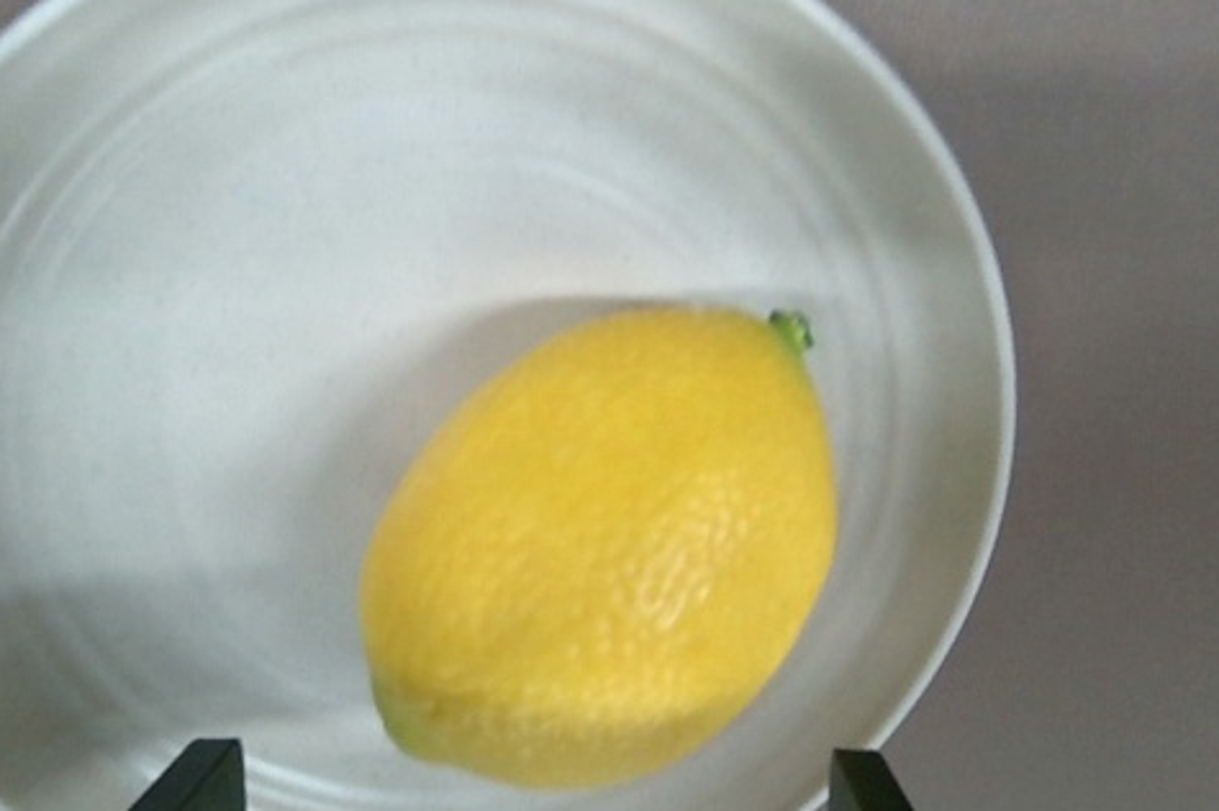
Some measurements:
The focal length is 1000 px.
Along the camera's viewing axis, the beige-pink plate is 164 millimetres out.
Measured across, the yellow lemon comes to 75 millimetres.
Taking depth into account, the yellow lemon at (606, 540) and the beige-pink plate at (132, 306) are 89 millimetres apart.
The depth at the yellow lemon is 143 millimetres.
